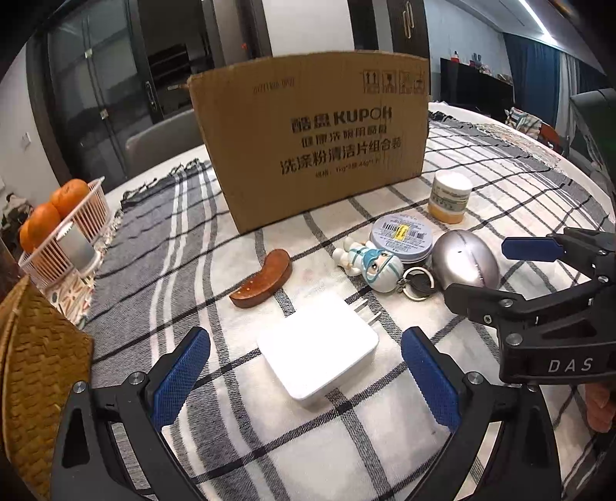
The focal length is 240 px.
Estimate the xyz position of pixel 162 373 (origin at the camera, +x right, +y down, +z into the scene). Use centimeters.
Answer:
(-5.3, 4.2, 7.0)

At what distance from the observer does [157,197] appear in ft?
1.119

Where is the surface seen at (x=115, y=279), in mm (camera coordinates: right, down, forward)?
(-218, 20, 207)

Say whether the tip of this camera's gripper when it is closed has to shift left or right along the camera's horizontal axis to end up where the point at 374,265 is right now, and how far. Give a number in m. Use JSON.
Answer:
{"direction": "right", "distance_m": 0.044}

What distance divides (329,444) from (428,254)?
0.460 ft

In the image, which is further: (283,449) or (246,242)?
(246,242)

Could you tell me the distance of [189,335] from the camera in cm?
9.8

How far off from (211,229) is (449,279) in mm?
224

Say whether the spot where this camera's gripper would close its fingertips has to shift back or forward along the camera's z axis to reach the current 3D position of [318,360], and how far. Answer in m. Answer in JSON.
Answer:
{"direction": "back", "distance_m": 0.022}

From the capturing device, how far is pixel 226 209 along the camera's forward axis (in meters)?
0.261

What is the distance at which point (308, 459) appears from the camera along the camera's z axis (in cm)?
8.9

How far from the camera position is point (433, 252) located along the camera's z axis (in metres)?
0.150

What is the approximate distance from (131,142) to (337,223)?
65.9 cm

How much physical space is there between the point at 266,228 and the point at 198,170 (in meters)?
0.266

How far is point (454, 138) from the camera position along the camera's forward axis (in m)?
0.373

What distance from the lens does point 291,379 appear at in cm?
10.3

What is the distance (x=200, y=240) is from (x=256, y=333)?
0.130 metres

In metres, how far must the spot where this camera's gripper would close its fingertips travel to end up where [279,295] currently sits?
0.042

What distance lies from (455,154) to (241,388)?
1.419 ft

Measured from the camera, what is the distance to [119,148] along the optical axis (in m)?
1.032

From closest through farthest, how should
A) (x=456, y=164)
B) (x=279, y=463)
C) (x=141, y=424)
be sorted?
(x=141, y=424) < (x=279, y=463) < (x=456, y=164)

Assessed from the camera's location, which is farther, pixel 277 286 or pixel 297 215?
pixel 297 215

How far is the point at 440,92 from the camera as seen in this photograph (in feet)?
7.213

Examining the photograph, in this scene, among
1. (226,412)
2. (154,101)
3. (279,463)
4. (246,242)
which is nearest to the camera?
(279,463)

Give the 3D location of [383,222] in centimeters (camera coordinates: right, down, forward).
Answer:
(6.1, -3.1, 17.8)

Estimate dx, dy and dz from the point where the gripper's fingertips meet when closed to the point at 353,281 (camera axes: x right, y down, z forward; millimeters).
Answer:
(35, -21, 36)

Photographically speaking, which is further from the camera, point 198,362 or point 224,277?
point 224,277
